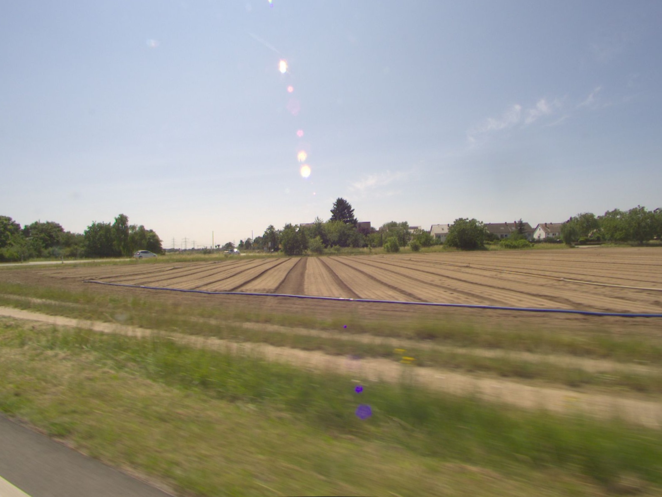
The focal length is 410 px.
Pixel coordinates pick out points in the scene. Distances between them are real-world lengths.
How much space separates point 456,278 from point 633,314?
11.8m

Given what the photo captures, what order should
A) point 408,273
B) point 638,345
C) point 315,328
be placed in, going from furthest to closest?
1. point 408,273
2. point 315,328
3. point 638,345

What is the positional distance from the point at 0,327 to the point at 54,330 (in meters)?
1.49

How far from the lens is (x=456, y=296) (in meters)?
13.9

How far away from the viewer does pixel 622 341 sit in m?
6.44

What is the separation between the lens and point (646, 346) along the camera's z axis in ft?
20.1

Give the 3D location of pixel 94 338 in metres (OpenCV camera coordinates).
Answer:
(-3.97, 1.45, 6.74)

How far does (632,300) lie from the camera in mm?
12528

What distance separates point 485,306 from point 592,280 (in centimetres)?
1058

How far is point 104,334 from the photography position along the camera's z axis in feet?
25.8

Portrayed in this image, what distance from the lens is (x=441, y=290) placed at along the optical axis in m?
16.1

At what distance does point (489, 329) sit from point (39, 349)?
7.89m

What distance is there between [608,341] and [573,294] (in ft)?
27.6

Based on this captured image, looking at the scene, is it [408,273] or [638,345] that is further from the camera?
[408,273]

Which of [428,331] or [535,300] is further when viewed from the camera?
[535,300]

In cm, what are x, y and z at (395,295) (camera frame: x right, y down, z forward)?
(230, 163, 1452)

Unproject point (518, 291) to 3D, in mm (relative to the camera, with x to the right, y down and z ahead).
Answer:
(7021, 1545, 15255)

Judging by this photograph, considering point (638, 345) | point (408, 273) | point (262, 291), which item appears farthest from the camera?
point (408, 273)

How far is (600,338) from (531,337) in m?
0.97

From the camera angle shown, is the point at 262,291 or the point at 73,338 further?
the point at 262,291

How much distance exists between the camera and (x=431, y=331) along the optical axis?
769cm

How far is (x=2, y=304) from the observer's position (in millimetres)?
13773

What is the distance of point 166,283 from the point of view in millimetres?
21930
